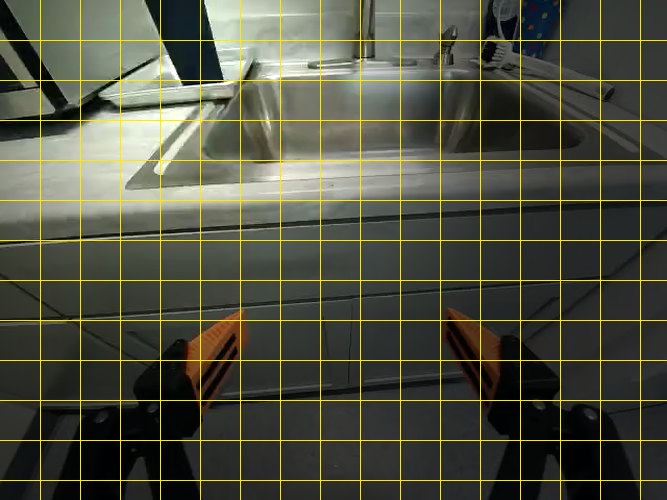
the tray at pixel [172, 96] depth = 42.0cm.
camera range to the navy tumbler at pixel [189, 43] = 39.4cm.
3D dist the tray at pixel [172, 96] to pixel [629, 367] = 96.3cm.
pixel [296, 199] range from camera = 26.3cm.
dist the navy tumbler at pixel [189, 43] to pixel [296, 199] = 37.7cm.
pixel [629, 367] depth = 45.2cm.
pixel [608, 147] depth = 31.7cm.
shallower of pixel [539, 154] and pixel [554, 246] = Pixel [539, 154].
